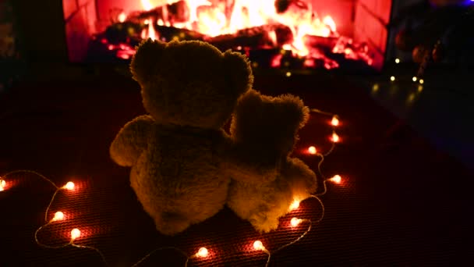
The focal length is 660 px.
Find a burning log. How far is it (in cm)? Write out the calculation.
Location: (254, 37)
Edges: (204, 40), (291, 33)
Apparent size = sqrt((291 - 204)**2 + (40 - 33)**2) = 87 px
Actual size ~ 24.6 cm
Depth = focal length * actual size / apparent size = 660 * 24.6 / 87 = 186.6 cm
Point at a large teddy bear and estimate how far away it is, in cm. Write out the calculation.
Location: (194, 134)
Edges: (183, 42), (202, 220)
Apparent size = sqrt((202 - 183)**2 + (220 - 42)**2) = 179 px
Actual size ~ 27.2 cm
Depth = focal length * actual size / apparent size = 660 * 27.2 / 179 = 100.3 cm
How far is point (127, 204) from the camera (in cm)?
114.9
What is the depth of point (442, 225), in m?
1.137
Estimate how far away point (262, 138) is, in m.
0.987
